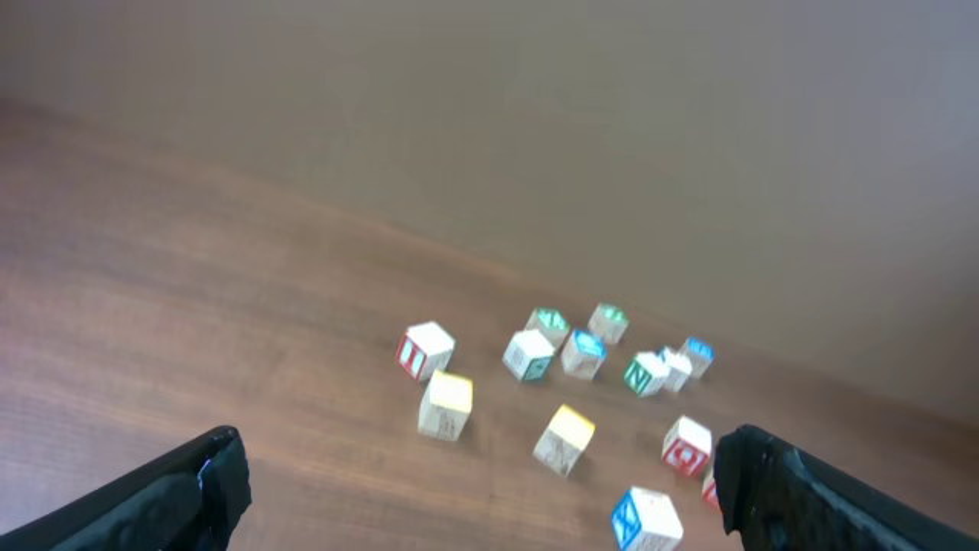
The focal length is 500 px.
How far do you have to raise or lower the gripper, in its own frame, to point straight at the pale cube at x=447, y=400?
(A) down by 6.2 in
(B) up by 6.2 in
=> A
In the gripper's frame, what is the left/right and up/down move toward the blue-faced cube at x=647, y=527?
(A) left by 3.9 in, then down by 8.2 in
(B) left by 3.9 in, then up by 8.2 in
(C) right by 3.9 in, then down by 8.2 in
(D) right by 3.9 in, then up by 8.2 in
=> C
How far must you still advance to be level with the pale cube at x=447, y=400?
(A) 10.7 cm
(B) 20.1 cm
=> B
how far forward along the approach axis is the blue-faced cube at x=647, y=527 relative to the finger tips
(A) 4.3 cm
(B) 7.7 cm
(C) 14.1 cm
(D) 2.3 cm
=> C
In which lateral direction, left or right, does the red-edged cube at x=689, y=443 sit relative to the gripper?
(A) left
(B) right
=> B
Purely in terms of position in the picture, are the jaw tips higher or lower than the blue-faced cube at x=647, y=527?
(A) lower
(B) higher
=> B
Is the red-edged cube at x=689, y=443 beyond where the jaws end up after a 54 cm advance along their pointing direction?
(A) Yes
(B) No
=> B
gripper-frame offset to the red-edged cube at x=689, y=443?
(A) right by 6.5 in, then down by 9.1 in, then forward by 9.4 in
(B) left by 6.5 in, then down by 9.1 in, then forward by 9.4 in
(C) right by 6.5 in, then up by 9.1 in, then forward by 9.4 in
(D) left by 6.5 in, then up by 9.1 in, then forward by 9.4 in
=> A
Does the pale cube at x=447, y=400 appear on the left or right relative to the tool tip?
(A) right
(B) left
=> B
